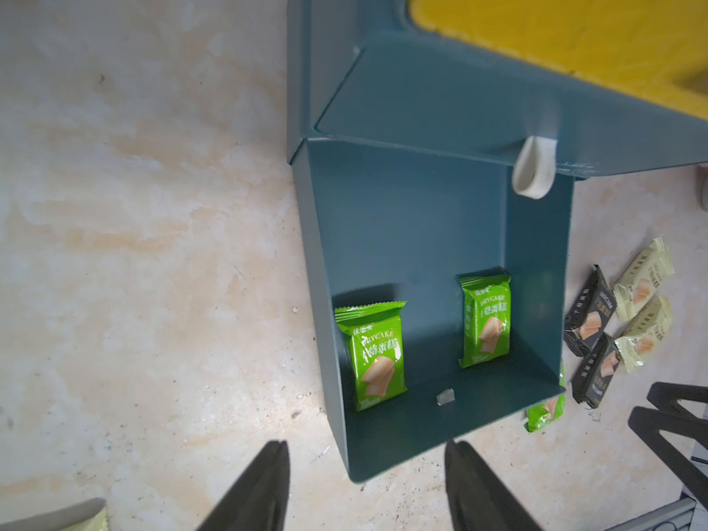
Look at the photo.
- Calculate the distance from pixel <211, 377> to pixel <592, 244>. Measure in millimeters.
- ~394 millimeters
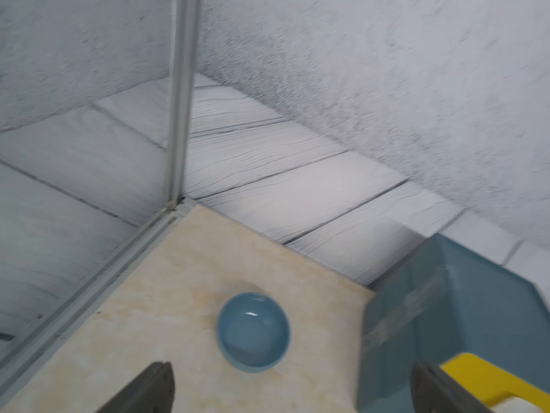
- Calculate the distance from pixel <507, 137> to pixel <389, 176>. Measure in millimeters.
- ~207 millimeters
